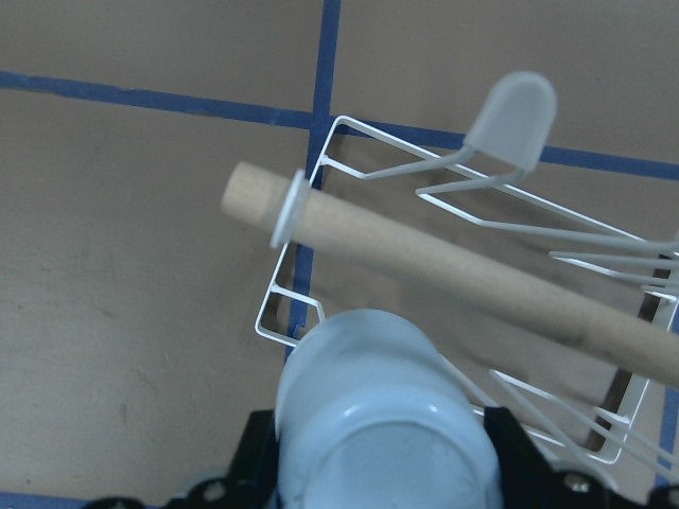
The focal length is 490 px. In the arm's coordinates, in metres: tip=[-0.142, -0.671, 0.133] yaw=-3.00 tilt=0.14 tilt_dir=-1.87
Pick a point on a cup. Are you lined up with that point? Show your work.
Cup: at (377, 407)
Where the gripper would land: (378, 435)
Offset right in the picture ≈ -0.004 m
Offset up in the picture ≈ 0.017 m
Picture right, in the arm's axes = (cos(yaw), sin(yaw)) = (cos(-3.00), sin(-3.00)) = (-0.990, -0.141)
Picture up, in the arm's axes = (-sin(yaw), cos(yaw)) = (0.141, -0.990)
Move = offset right × picture right + offset up × picture up = -0.004 × (-0.990, -0.141) + 0.017 × (0.141, -0.990) = (0.006, -0.016) m
Goal = tip + move = (-0.142, -0.671) + (0.006, -0.016) = (-0.136, -0.687) m
Distance to move = √(0.006² + (-0.016)²) = 0.017 m
Lined up (within 0.02 m)? 0.017 < 0.02, so yes
